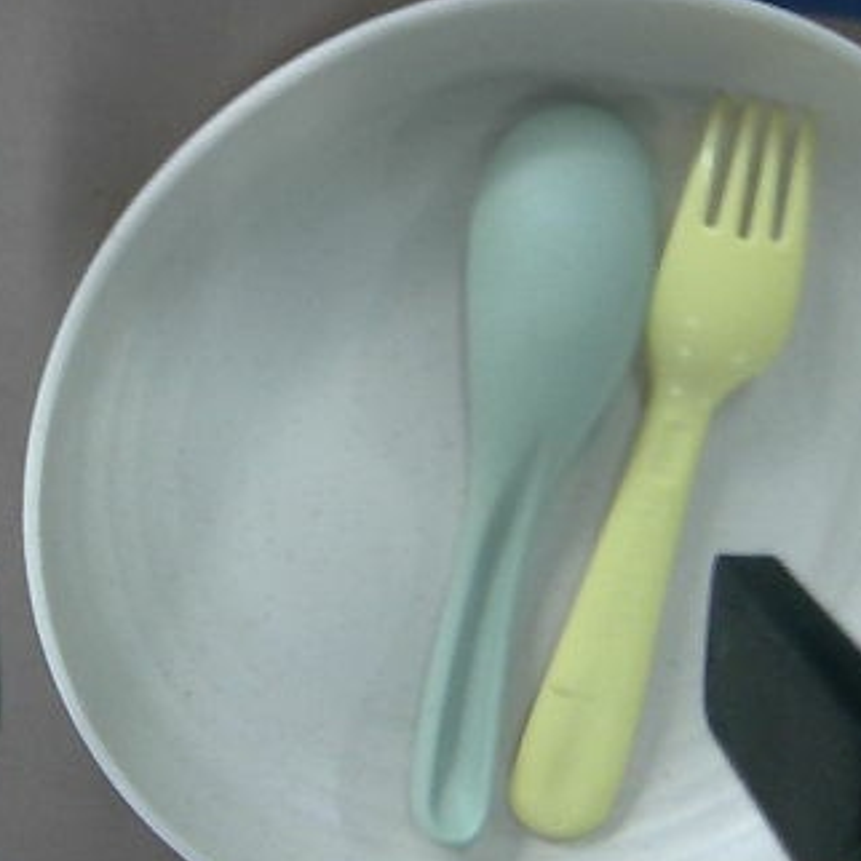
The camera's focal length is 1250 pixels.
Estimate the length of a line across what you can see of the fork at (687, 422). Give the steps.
True span ~ 15.6 cm
Opposite edges: (567, 838), (780, 107)
Span in pixels = sqrt((780 - 567)**2 + (838 - 107)**2) = 761 px
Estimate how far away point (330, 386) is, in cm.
25.2
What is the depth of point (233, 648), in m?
0.27
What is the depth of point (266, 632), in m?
0.27
